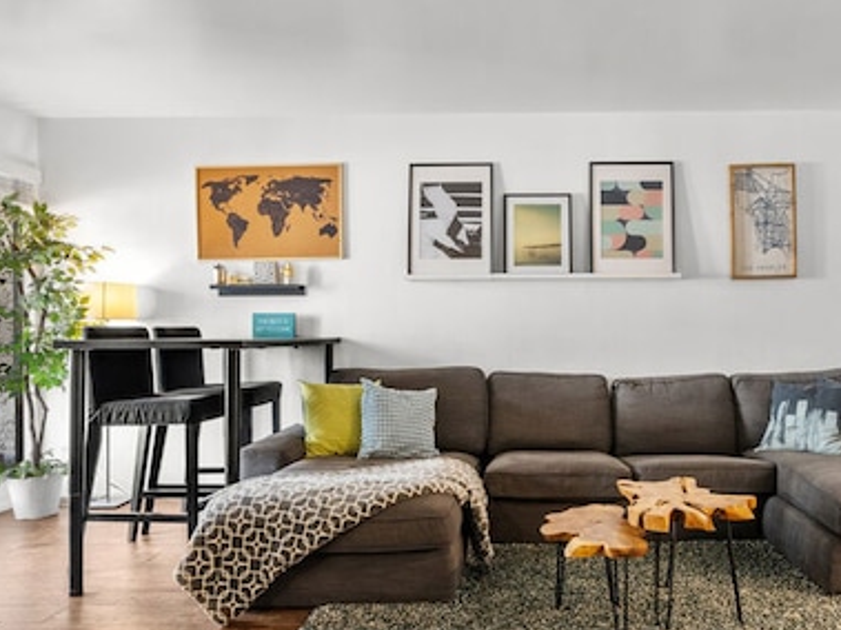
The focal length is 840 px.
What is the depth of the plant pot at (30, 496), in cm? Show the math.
Endpoints: (4, 484), (63, 484)
Real size ≈ 34.0 cm
Size in the image = 63 - 4 = 59 px
Depth = focal length · real size / size in the image = 840 · 34.0 / 59 = 484.1 cm
